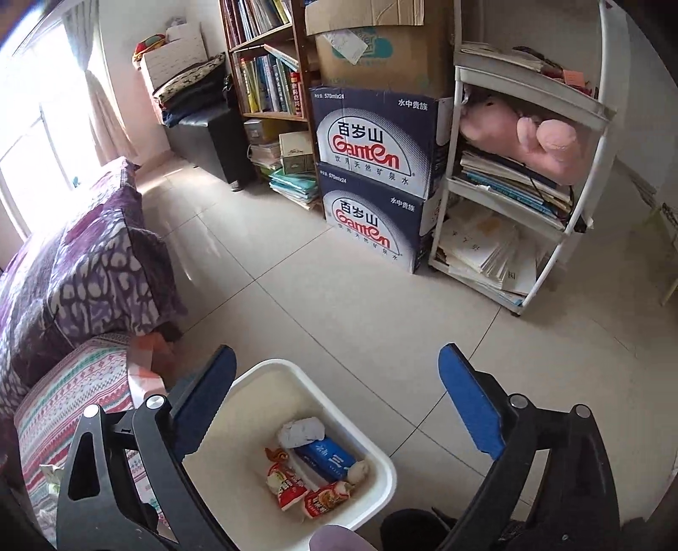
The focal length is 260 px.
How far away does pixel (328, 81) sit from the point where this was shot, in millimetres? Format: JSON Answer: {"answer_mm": 531}
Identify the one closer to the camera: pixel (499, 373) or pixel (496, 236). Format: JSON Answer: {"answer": "pixel (499, 373)"}
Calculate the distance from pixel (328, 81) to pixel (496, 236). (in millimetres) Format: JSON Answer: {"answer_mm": 593}
